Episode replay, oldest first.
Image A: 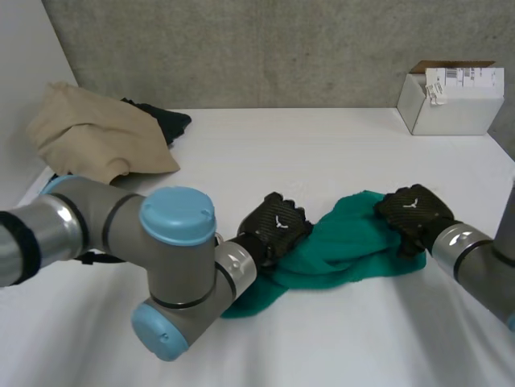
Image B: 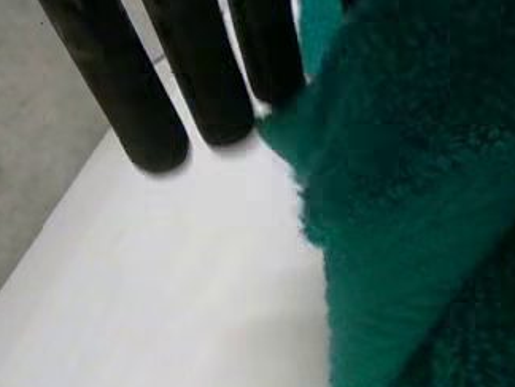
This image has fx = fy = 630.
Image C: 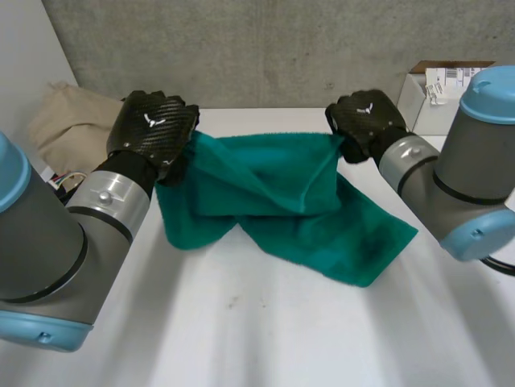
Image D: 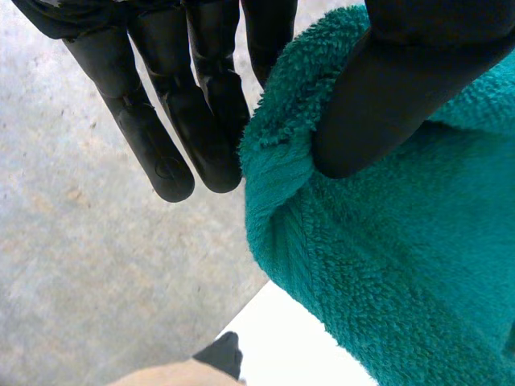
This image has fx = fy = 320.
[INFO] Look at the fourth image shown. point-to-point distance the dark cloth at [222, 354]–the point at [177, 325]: 7in.
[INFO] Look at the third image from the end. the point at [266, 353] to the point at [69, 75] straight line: 23in.
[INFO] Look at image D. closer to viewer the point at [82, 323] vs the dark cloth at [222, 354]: The dark cloth at [222, 354].
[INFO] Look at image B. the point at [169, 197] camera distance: 17in.
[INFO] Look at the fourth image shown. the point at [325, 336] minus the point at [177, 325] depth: -9in.
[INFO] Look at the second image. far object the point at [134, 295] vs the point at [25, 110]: The point at [25, 110].
